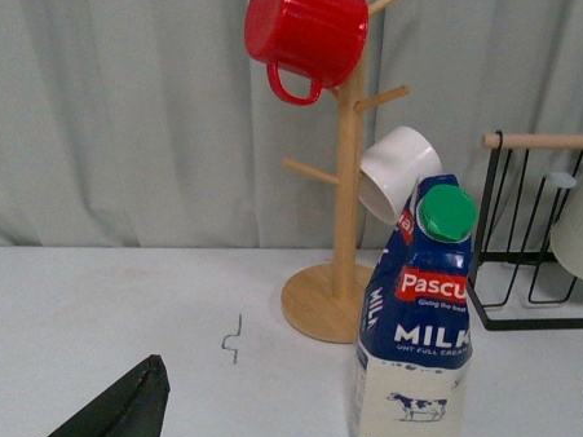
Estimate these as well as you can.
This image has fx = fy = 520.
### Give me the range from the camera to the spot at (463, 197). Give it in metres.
The camera is 0.273 metres from the spot at (463, 197).

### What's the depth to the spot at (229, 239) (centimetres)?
Roughly 62.4 centimetres.

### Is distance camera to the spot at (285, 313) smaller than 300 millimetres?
no

